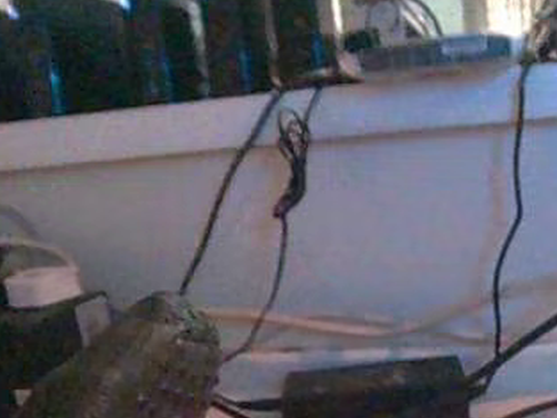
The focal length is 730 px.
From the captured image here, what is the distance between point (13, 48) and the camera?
64.6 cm

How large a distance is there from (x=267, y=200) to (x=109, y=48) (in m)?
0.213

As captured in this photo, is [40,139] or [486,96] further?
[40,139]

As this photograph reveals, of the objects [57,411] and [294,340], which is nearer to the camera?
[57,411]

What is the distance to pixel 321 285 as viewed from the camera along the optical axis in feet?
1.787

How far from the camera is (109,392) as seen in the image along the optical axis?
74 mm

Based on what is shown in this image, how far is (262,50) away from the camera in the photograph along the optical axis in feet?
1.987

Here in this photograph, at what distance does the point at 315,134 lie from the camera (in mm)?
522

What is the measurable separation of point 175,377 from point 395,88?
1.412 ft

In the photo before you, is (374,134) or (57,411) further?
(374,134)

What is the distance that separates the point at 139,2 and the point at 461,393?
0.408m

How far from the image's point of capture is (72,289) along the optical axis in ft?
1.812

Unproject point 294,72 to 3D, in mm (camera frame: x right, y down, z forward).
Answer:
(14, -107, 581)

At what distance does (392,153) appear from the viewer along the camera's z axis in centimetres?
51.2

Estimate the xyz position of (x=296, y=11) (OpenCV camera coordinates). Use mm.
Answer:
(15, -152, 577)

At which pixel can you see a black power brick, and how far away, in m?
[376, 392], 0.493 m

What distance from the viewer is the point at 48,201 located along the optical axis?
24.45 inches

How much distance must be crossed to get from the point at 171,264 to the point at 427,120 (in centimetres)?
23.4
